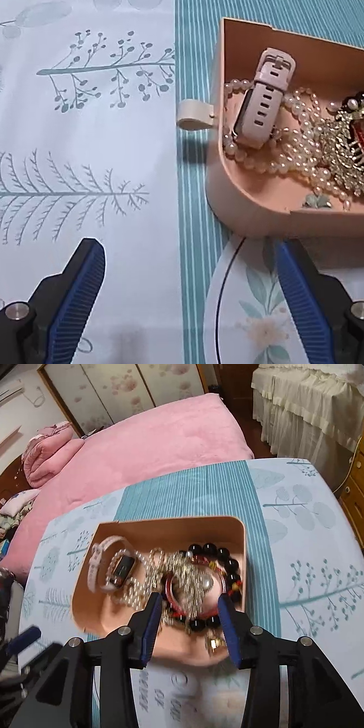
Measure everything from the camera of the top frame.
The object referred to as the pink watch at x=265, y=106 is roughly 6 cm long.
The width of the pink watch at x=265, y=106 is 2 cm.
Comparing the pink watch at x=265, y=106 with the pink tray at x=334, y=216, the object at greater depth is the pink watch.
